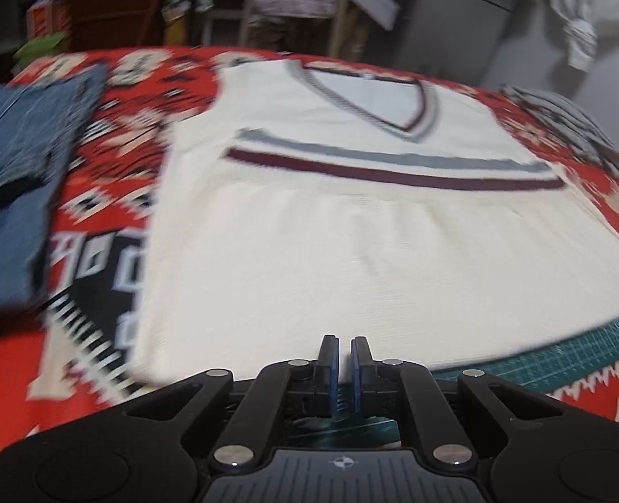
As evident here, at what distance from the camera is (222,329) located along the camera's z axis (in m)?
0.167

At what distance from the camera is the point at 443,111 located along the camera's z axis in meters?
0.412

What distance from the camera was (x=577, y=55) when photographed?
1014mm

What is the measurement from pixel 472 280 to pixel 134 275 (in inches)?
7.83

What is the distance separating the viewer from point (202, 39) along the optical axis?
1626 mm

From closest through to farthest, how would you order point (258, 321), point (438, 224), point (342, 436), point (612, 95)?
point (342, 436) < point (258, 321) < point (438, 224) < point (612, 95)

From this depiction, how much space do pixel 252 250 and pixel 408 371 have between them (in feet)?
0.407

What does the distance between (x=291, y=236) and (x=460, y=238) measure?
0.115m

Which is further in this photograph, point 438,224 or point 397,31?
point 397,31

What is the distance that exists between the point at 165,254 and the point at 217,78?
277 mm

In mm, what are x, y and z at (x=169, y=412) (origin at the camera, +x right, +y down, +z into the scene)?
(-35, 39, 81)

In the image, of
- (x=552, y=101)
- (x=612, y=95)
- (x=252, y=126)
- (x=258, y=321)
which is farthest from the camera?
(x=612, y=95)

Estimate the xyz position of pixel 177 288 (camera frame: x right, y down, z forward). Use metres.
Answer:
(-0.066, 0.018, 0.176)

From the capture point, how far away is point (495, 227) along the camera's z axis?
25.5cm

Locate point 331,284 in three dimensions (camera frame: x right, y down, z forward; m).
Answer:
(0.011, 0.018, 0.195)

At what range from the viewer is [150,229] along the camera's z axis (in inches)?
7.87

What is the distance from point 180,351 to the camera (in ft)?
0.509

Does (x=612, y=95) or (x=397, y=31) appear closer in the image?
(x=612, y=95)

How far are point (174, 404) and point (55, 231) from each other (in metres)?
0.181

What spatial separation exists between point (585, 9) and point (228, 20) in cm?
163.9

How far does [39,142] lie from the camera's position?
0.210 m

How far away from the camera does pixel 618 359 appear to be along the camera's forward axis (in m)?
0.194

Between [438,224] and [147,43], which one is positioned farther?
[147,43]
